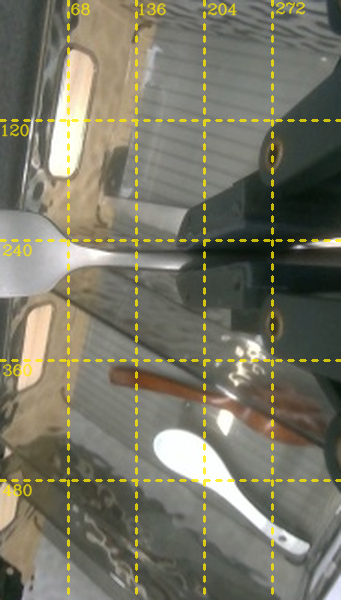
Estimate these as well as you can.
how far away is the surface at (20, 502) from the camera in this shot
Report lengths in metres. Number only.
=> 0.427
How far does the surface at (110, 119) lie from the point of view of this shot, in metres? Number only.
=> 0.297
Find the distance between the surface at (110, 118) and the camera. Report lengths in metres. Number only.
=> 0.297
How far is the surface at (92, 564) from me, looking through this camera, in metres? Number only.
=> 0.426
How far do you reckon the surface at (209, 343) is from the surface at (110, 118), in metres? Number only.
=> 0.182
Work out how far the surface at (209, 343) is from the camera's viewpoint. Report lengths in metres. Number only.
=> 0.260
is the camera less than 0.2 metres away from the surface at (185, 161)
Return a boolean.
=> false
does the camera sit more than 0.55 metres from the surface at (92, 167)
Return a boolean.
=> false
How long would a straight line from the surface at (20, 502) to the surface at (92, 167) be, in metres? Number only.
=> 0.354
